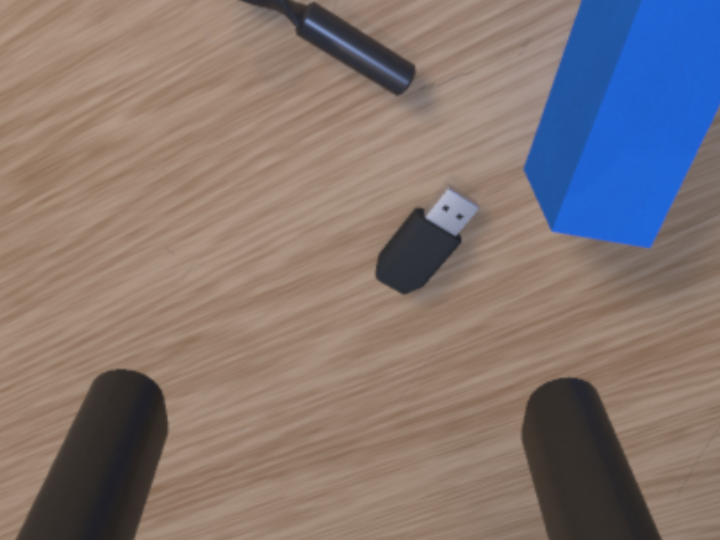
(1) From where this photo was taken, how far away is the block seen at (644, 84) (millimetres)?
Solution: Around 160 mm.
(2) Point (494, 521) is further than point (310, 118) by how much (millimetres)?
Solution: Depth difference is 101 mm.
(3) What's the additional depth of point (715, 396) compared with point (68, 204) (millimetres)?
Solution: By about 45 mm.
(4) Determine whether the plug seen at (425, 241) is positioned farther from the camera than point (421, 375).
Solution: nope
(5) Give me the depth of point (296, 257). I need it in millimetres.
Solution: Around 230 mm.
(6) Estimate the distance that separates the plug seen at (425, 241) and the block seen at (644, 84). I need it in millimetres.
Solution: Around 79 mm, point to point.
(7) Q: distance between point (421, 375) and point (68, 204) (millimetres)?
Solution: Around 134 mm.
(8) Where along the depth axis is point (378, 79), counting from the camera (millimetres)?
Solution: Its depth is about 188 mm.
